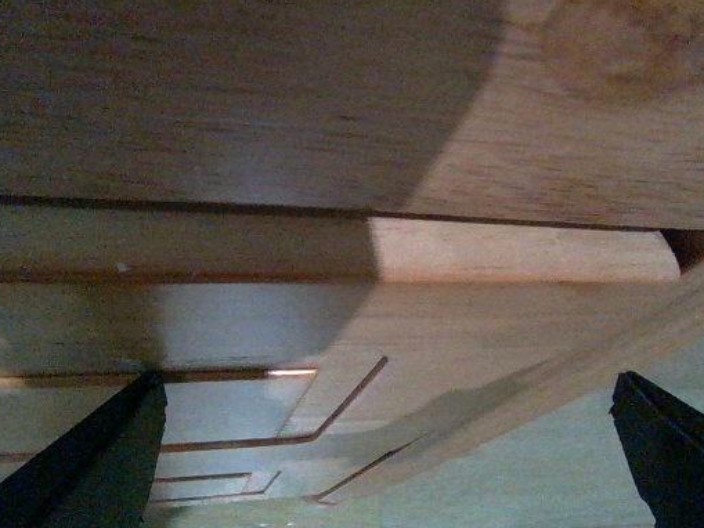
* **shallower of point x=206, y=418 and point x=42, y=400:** point x=42, y=400
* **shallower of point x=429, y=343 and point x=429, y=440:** point x=429, y=343
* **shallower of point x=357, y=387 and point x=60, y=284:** point x=60, y=284
